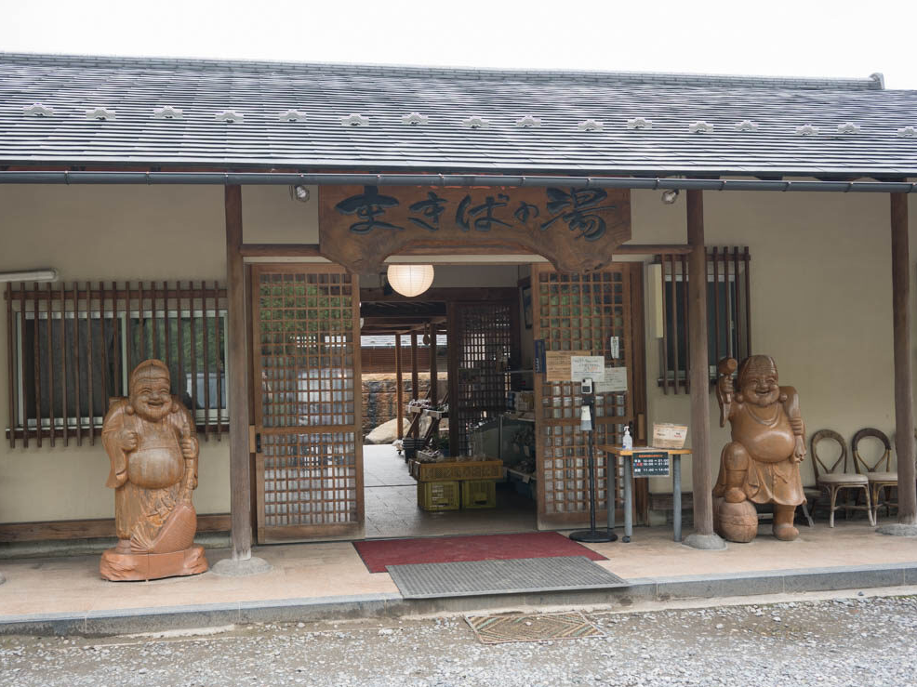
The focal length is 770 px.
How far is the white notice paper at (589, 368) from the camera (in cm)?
691.0
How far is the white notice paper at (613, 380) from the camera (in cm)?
709.0
